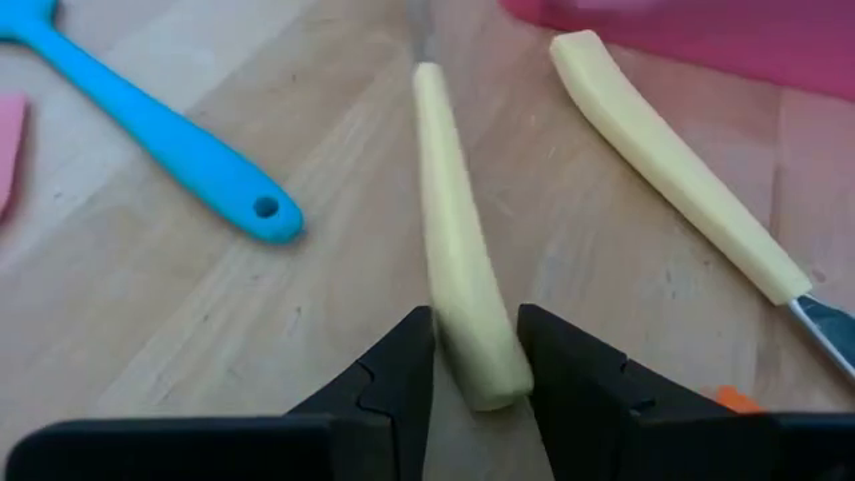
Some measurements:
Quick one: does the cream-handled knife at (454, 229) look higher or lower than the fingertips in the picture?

higher

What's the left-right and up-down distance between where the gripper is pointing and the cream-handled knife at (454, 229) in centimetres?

left by 0.4 cm; up by 2.1 cm

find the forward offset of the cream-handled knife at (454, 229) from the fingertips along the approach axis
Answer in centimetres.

0.9 cm

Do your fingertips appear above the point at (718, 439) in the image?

yes

